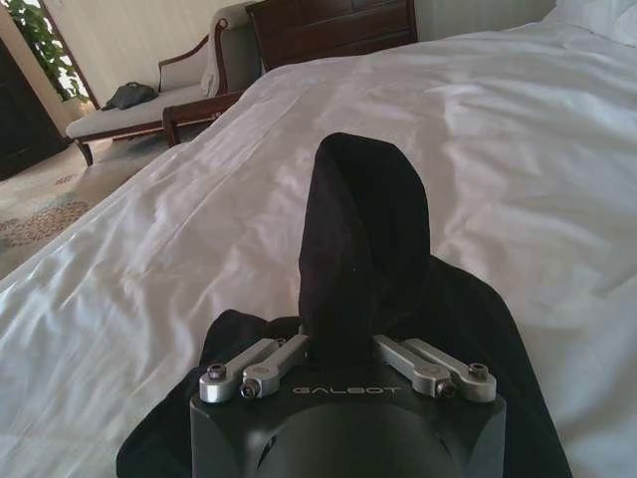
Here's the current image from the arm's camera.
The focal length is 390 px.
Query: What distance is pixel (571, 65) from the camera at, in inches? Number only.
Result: 30.2
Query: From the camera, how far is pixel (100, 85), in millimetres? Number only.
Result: 3920
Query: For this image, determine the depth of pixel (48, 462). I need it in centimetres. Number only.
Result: 32.1
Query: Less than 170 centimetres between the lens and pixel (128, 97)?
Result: no
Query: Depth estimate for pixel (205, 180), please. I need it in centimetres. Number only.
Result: 73.1
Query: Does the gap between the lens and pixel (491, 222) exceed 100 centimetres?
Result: no
